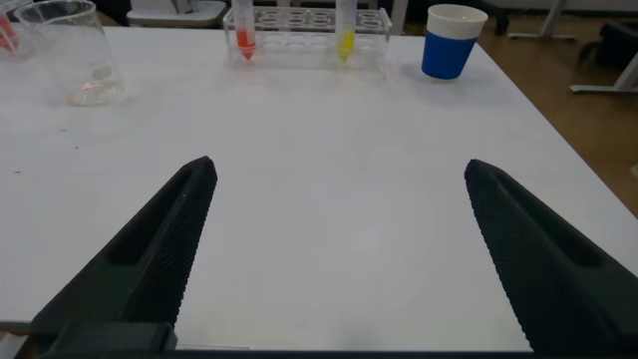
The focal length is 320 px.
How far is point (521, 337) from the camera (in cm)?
22.1
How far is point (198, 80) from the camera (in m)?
0.48
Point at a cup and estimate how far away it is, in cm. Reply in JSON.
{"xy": [455, 20], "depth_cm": 41.6}
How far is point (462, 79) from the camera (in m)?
0.50
